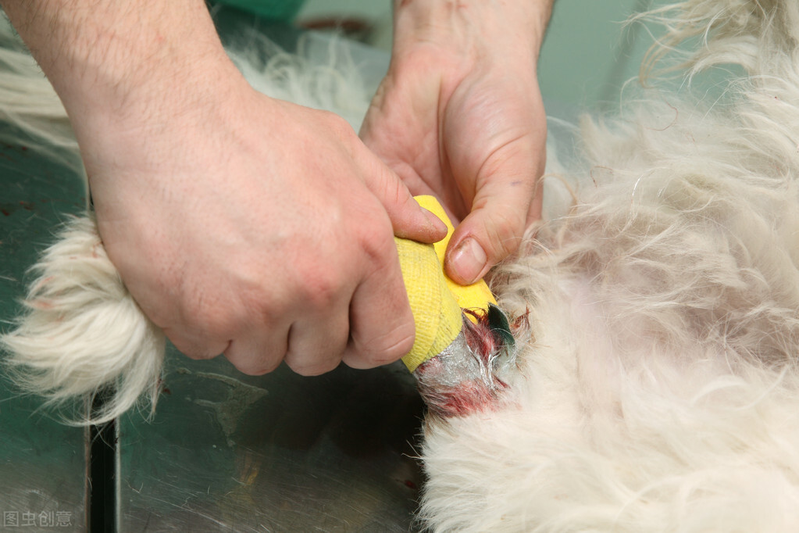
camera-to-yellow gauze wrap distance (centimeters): 28.1
